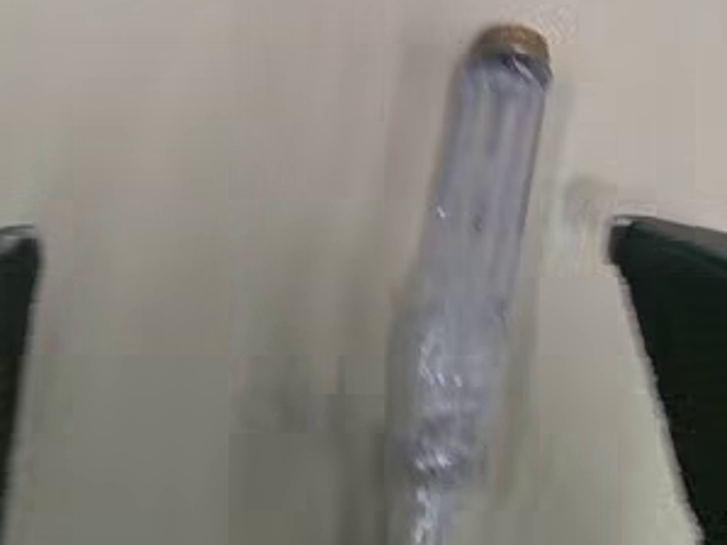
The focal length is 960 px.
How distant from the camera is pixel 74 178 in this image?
0.505ft

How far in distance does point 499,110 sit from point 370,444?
2.36 inches

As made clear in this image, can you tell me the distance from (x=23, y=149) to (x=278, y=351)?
55mm

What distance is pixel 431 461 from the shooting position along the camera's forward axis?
0.460 feet

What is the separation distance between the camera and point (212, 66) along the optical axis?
165 mm

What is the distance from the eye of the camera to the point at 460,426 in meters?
0.142

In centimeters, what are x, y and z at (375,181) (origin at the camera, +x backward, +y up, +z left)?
(-16.1, 1.5, -0.2)

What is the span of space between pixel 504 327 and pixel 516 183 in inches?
0.97

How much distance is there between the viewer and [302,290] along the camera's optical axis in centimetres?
15.2

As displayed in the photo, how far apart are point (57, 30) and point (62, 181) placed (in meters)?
0.030

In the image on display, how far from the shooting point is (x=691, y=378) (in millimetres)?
93

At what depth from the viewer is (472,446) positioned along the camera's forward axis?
0.468ft

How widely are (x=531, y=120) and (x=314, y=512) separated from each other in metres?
0.074

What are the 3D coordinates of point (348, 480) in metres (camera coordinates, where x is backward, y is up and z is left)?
(-0.141, -0.030, 0.003)

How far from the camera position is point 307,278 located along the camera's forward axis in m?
0.153

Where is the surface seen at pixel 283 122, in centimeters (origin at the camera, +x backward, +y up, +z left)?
(-16.4, 2.6, 1.4)

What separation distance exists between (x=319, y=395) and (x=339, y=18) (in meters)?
0.070

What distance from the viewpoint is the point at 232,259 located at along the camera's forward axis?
15.3 centimetres
